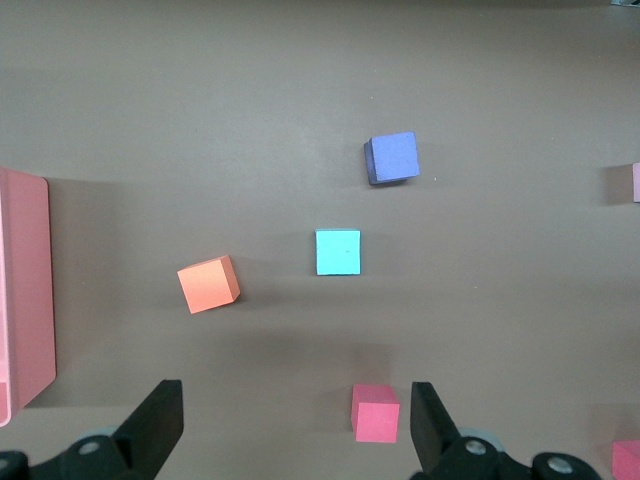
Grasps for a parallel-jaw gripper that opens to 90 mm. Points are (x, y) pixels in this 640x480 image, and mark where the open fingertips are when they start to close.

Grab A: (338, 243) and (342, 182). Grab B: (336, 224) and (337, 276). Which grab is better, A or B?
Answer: B

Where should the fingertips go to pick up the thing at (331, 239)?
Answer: [[308, 250], [363, 250]]

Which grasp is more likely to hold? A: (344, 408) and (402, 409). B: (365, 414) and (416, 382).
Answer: A

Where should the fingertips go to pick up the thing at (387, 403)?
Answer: [[345, 417], [402, 404]]

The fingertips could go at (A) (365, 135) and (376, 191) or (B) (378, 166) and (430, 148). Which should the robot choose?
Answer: A

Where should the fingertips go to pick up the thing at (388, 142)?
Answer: [[360, 171], [421, 162]]

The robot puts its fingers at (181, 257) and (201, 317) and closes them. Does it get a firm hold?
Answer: Yes

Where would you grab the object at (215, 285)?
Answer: [[200, 252], [224, 310]]

